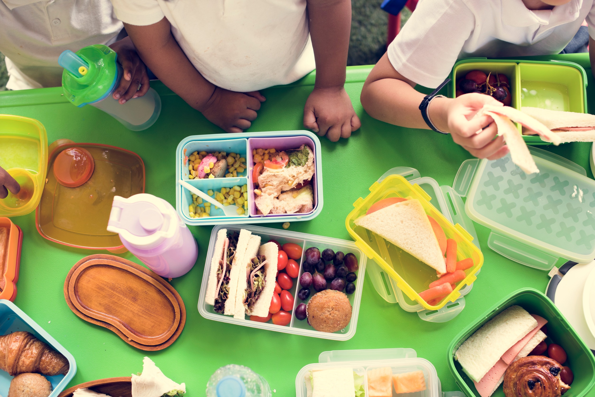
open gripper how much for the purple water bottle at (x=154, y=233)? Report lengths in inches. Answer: 2.7 inches
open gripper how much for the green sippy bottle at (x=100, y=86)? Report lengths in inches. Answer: 2.7 inches
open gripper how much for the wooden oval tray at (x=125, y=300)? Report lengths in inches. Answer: 3.7 inches
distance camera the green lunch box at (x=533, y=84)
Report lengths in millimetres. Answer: 633 millimetres
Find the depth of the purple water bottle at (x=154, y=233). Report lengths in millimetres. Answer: 513 millimetres
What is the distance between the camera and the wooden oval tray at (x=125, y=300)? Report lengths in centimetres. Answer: 61.6 centimetres
